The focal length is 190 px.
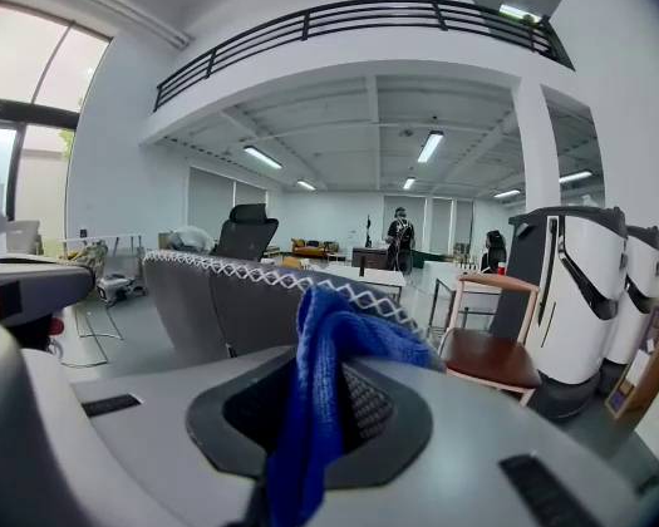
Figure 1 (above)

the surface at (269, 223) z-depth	1.41 m
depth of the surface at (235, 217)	1.46 m
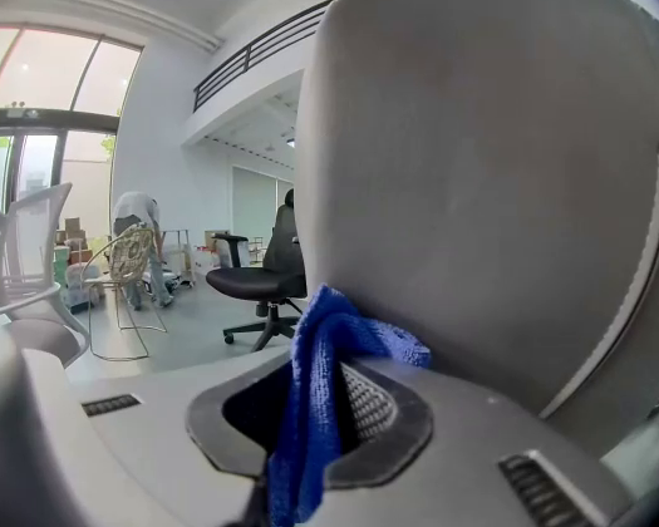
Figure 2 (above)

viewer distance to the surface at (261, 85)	1.59 m
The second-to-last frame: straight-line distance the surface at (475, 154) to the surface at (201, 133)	5.26 m
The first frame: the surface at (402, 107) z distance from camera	2.05 m
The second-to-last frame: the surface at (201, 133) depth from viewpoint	2.65 m
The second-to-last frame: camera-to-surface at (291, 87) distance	1.50 m
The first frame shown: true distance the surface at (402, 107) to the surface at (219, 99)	2.36 m
